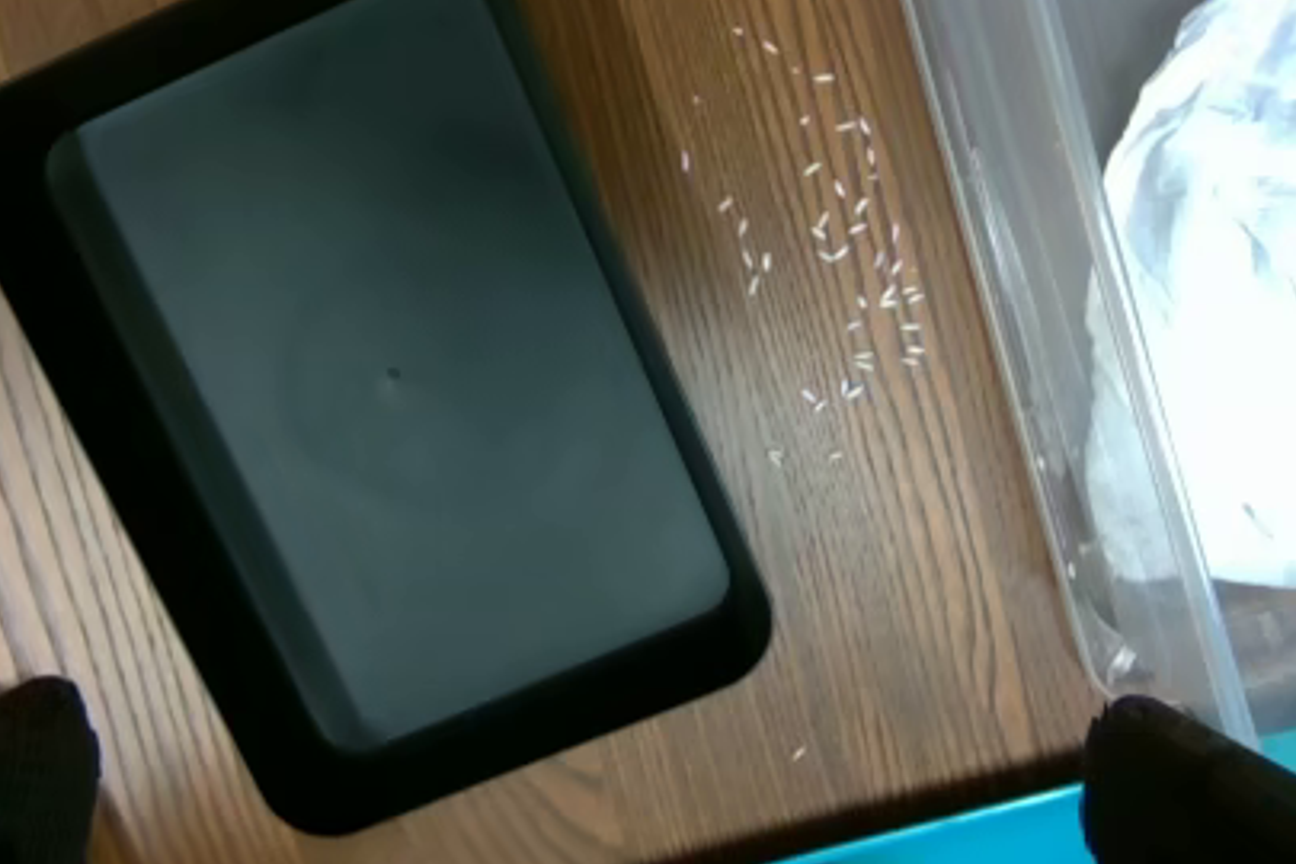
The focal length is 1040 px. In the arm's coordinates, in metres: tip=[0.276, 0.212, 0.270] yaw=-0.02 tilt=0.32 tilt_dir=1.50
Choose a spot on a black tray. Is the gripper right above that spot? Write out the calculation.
Black tray: at (276, 193)
Where the gripper would land: (580, 361)
Error right in the image ≈ -0.107 m
Error up in the image ≈ 0.058 m
Image right, in the arm's axes = (cos(yaw), sin(yaw)) = (cos(-0.02), sin(-0.02)) = (1.000, -0.020)
Image up, in the arm's axes = (-sin(yaw), cos(yaw)) = (0.020, 1.000)
Move = error right × image right + error up × image up = -0.107 × (1.000, -0.020) + 0.058 × (0.020, 1.000) = (-0.106, 0.060) m
Goal = tip + move = (0.276, 0.212) + (-0.106, 0.060) = (0.170, 0.272) m
Distance to move = √((-0.106)² + 0.060²) = 0.122 m
Lined up (within 0.02 m)? 0.122 ≥ 0.02, so no
